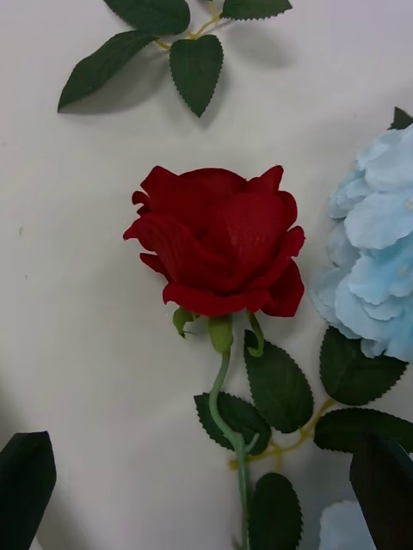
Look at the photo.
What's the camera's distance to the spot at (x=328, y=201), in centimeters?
21.4 cm
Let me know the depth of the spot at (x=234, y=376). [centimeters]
19.4 cm
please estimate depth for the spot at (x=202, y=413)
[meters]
0.190 m
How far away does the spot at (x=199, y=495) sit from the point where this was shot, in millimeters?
184 mm
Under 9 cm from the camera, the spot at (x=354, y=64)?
no
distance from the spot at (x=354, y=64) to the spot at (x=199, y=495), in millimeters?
291 mm
